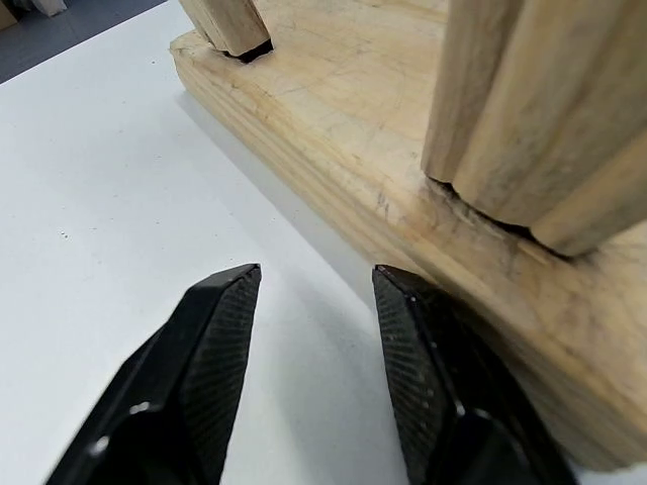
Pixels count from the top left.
how much farther is point (295,451) compared to point (619,311)
I need it in centimetres.
Around 2.3 centimetres, I think.
